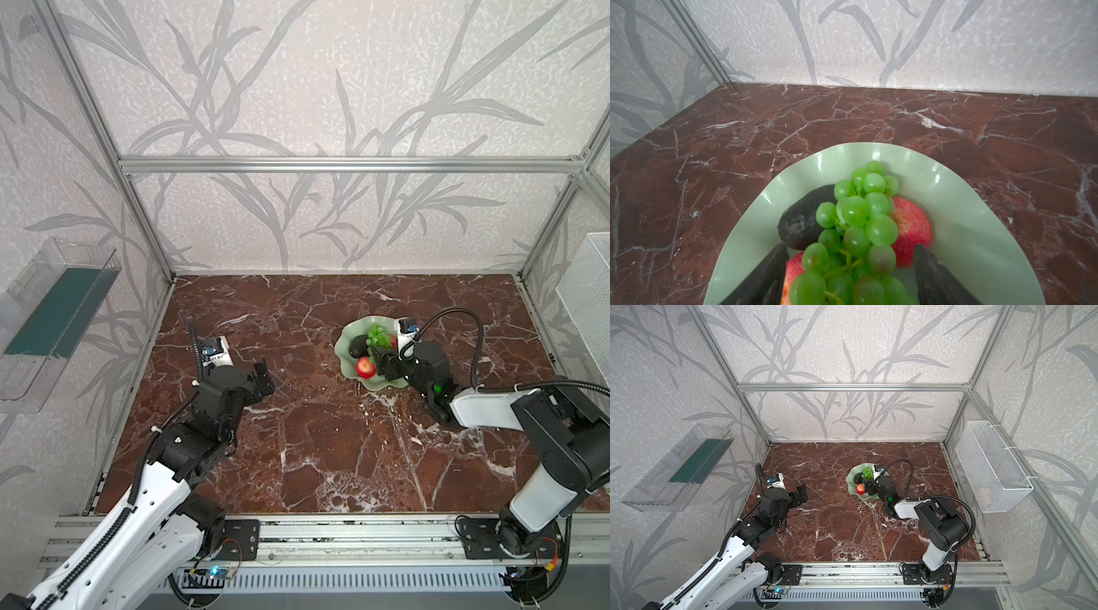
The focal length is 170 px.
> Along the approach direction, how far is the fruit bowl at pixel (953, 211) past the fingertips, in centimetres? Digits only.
4.9
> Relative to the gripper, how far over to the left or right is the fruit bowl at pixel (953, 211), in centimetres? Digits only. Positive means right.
9.3
